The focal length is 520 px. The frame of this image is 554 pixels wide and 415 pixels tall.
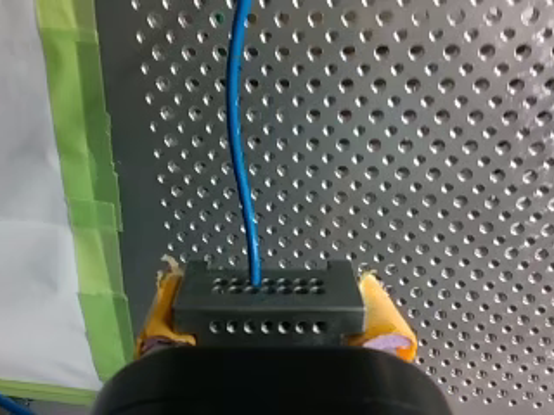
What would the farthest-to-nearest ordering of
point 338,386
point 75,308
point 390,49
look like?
point 75,308, point 390,49, point 338,386

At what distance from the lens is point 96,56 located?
13.52 inches

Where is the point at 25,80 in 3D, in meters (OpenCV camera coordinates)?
(-0.175, -0.088, 0.361)

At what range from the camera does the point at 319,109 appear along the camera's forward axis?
0.34m

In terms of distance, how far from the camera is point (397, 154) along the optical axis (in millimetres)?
350

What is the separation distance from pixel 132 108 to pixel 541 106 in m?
0.26

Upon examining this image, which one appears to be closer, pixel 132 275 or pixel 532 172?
pixel 532 172

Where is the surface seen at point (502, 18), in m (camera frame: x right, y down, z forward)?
(0.128, -0.107, 0.305)

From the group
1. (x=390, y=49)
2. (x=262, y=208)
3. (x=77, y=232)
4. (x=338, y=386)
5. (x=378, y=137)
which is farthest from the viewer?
(x=77, y=232)

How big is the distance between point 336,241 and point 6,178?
10.28 inches

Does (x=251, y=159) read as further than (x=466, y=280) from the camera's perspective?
No

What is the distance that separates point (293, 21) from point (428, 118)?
10.4cm

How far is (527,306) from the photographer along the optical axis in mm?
395

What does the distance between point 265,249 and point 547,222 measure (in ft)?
0.65

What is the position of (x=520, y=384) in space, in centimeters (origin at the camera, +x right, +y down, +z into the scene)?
(20.1, 14.7, 43.7)

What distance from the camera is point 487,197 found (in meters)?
0.36

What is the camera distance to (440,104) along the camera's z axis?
1.087 ft

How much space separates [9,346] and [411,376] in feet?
1.67

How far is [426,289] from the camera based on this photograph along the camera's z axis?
0.40m

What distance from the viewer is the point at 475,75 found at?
0.32m

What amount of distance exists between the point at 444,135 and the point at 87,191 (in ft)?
0.85

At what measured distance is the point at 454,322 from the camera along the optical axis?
0.41 metres

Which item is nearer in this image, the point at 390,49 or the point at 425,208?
the point at 390,49
